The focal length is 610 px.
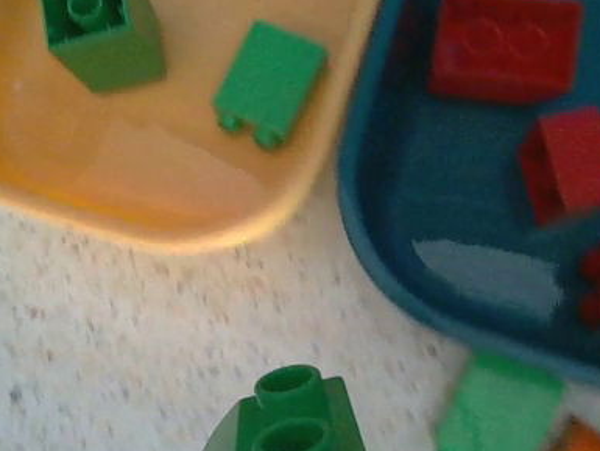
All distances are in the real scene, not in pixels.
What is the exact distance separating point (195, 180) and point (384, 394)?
0.111 metres

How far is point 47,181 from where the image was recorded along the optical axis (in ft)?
0.820

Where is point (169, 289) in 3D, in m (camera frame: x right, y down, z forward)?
(-0.053, 0.026, 0.242)

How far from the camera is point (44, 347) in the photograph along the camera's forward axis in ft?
0.793

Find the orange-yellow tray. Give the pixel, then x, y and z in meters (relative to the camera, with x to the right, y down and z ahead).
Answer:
(88,174), at (-0.088, -0.021, 0.250)

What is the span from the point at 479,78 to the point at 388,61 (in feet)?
0.154

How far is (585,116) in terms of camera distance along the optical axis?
0.684ft

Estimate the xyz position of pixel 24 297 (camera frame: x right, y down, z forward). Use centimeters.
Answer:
(-11.5, 3.0, 24.7)

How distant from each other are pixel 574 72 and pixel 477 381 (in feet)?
0.364

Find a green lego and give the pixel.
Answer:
[285, 448]

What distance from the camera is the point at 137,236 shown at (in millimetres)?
178

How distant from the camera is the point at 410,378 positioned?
0.226 metres

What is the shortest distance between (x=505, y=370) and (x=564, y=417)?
0.032 m

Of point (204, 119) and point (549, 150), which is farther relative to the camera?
point (204, 119)

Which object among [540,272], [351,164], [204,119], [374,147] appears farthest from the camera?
[204,119]

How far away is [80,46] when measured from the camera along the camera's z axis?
0.217m

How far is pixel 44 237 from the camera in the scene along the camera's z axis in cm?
25.1

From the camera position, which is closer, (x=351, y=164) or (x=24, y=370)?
(x=351, y=164)

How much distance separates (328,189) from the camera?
243mm
